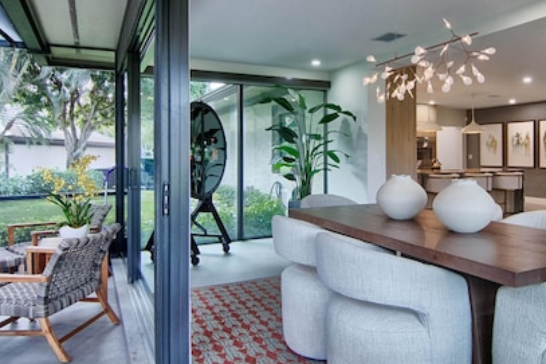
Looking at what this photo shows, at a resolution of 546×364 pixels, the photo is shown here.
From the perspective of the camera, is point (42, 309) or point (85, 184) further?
point (85, 184)

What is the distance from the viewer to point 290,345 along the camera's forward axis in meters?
2.72

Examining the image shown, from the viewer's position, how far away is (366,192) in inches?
229

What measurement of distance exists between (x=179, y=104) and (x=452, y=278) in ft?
5.10

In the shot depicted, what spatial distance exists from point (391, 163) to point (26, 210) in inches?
169

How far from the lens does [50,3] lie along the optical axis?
12.0 ft

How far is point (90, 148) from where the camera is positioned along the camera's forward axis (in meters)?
5.42

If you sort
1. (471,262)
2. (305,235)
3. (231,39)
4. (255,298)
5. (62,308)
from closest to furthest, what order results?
(471,262)
(305,235)
(62,308)
(255,298)
(231,39)

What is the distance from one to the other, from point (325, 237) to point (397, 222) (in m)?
0.92

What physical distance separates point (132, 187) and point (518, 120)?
374 inches

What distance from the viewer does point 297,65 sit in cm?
613

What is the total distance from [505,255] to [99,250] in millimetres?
2726

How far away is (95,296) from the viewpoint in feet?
12.5

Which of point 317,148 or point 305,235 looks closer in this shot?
point 305,235

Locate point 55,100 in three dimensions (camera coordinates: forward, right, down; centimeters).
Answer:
(535, -254, -99)

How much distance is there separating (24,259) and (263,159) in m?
3.34

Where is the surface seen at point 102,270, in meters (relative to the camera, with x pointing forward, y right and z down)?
(3.64, -1.32, 0.69)

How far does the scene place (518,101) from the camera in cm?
947

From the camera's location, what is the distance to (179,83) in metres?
2.17

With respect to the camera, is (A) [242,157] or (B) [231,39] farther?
(A) [242,157]

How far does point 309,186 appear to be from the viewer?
19.5 ft

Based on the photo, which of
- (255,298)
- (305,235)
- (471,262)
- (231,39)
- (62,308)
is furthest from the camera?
(231,39)

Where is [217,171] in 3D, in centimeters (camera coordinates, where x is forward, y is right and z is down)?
(535, -65, -14)
